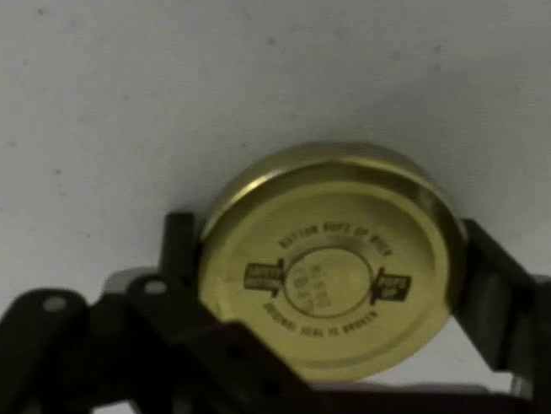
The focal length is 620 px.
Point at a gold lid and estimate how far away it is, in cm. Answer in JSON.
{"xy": [333, 254], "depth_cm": 14.7}
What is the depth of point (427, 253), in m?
0.147
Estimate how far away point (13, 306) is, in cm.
11.3
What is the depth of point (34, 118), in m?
0.148
